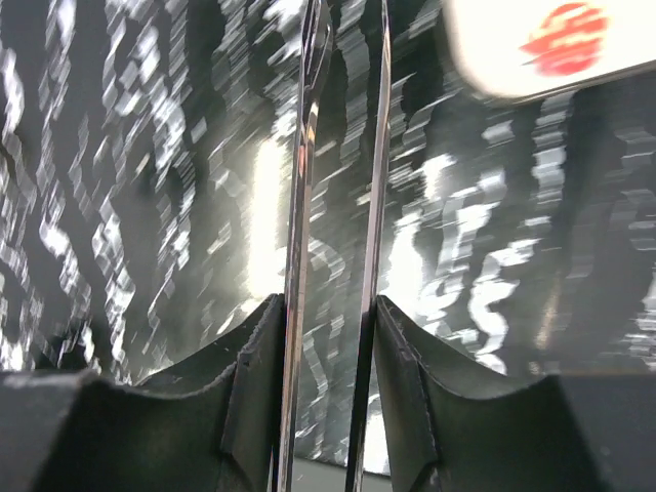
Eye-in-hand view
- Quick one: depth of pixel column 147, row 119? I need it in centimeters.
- Approximately 32.3 cm
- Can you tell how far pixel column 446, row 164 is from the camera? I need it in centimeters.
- Approximately 29.4 cm
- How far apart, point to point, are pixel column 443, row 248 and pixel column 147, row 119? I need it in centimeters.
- Approximately 25.8 cm
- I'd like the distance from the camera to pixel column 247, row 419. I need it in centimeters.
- Approximately 8.2 cm
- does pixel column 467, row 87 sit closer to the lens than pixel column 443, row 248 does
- Yep
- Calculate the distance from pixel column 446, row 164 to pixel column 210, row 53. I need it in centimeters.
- Approximately 19.5 cm
